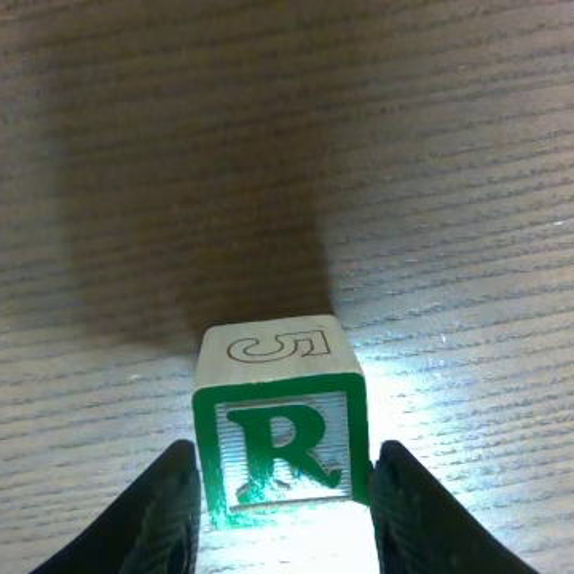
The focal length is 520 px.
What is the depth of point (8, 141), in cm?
10.3
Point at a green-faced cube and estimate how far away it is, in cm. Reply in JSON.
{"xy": [279, 399], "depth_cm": 8.9}
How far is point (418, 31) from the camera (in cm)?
10.1
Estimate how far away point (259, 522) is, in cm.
9.3
